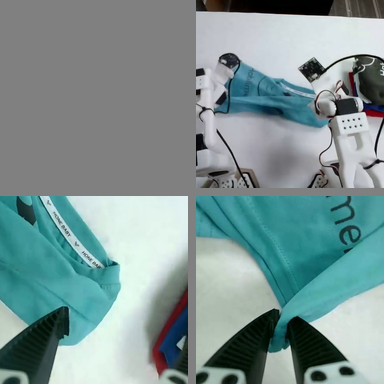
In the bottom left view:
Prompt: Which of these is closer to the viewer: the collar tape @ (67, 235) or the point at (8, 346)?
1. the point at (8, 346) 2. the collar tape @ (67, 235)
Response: 1

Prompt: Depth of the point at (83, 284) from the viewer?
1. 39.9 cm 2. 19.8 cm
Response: 2

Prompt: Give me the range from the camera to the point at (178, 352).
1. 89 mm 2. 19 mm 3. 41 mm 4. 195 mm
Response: 4

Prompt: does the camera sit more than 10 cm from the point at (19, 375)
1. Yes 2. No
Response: 2

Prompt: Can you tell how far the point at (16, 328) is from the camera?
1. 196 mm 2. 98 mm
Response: 1

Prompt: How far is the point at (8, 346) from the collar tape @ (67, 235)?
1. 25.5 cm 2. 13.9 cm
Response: 2

